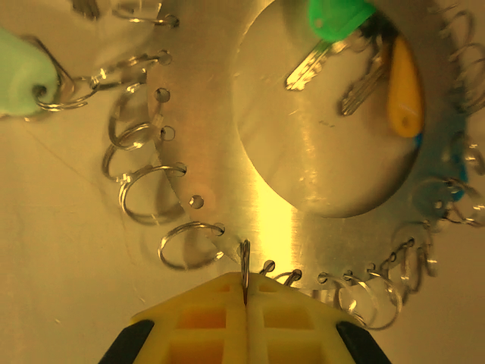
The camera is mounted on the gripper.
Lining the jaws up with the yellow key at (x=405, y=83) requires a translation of 0.07 m to the right and 0.05 m up.
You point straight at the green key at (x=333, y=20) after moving 0.03 m to the right and 0.08 m up.
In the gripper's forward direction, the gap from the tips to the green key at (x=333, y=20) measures 0.06 m.
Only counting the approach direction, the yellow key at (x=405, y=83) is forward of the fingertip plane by 0.06 m.
